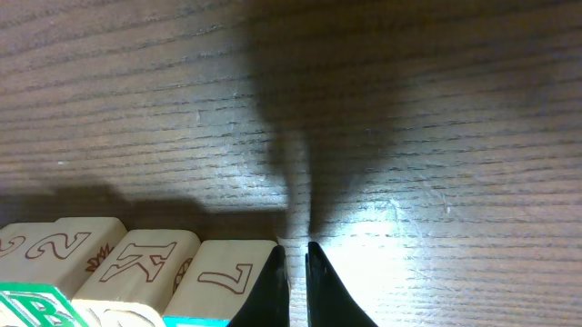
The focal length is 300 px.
[request] Compare the depth of the spot at (270, 242) and the spot at (263, 54). Which is farther?
[reply] the spot at (270, 242)
[request] Compare the depth of the spot at (164, 45) and the spot at (234, 220). Which is farther?
[reply] the spot at (234, 220)
[request] Compare the depth of the spot at (147, 180) and the spot at (298, 84). Which is farther?
[reply] the spot at (147, 180)
[request] How much distance lies between the spot at (164, 45) and the spot at (396, 33), point to point? In centimetres, please.
[reply] approximately 5.6 cm
[request] Kindly provide the distance between the spot at (263, 54) and the spot at (234, 220). In centimetres, please.
[reply] approximately 5.7 cm
[request] The spot at (396, 33): less than 10 cm from camera?
[reply] yes
[request] Give me the direct distance from the spot at (147, 180) to the spot at (270, 242). In centimetres, please.
[reply] approximately 4.7 cm
